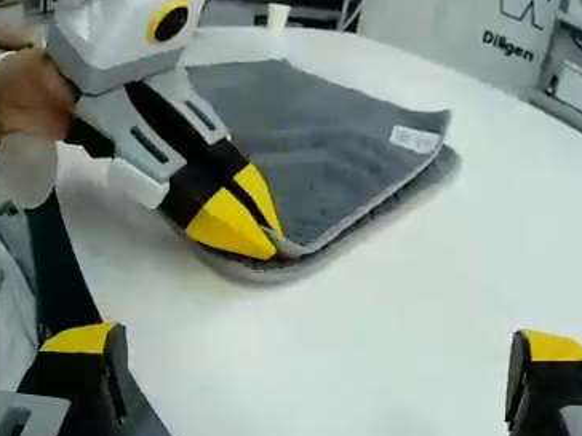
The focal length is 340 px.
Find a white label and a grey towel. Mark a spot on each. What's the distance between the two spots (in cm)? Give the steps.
White label: pixel (422, 141), depth: about 35.9 cm
Grey towel: pixel (344, 157), depth: about 30.8 cm
Offset in the image plane: about 9.6 cm
Depth offset = 35.9 - 30.8 = 5.1 cm
Total distance = sqrt(offset in the image plane^2 + depth offset^2) = sqrt(9.6^2 + 5.1^2) = 10.9 cm
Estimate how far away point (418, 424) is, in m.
0.123
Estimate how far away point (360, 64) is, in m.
0.767
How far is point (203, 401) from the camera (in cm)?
11.9
